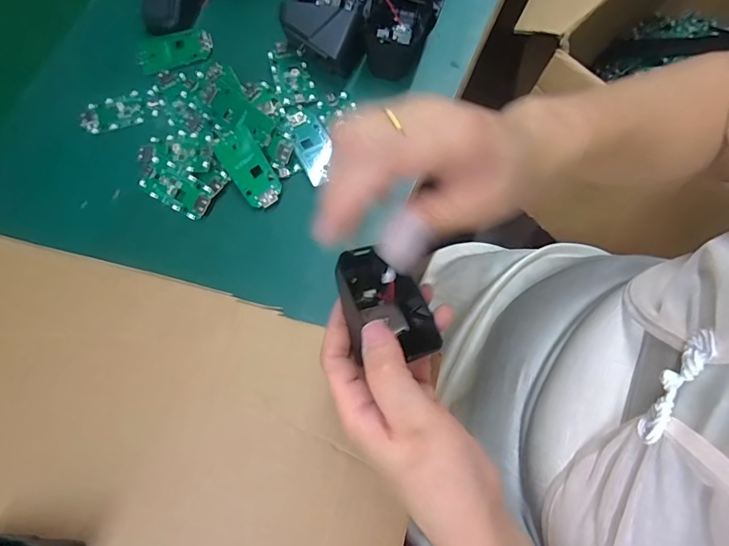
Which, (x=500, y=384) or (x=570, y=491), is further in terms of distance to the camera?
(x=500, y=384)

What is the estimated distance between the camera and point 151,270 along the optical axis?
1.088 ft

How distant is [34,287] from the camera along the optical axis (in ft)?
1.100

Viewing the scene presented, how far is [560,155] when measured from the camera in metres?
0.230

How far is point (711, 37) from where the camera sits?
25.39 inches

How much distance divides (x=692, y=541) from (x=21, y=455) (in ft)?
1.309

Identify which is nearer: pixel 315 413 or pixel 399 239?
pixel 399 239

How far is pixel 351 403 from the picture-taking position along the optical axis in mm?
224

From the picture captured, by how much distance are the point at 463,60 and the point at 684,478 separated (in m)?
0.331

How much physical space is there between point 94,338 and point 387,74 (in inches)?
12.23

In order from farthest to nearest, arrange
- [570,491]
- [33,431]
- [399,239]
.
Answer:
[33,431], [570,491], [399,239]

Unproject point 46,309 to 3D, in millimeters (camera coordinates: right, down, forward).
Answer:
(-241, 28, 333)

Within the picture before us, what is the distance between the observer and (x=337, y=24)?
34.3 cm

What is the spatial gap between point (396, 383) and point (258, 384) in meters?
0.142

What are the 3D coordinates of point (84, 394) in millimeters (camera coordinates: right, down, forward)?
(-201, 88, 316)

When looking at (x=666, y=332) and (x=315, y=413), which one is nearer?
(x=666, y=332)

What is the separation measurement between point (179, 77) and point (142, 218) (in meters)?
0.132

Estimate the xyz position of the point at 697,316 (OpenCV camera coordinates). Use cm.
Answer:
(17.5, 2.3, 23.1)

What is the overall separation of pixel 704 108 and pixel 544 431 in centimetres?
23.2

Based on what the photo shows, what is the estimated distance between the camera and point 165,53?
1.265ft

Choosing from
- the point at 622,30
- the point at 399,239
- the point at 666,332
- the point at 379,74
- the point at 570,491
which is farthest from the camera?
the point at 622,30

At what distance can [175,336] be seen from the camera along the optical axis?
1.054 feet

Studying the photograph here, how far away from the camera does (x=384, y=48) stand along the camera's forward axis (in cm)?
34.9
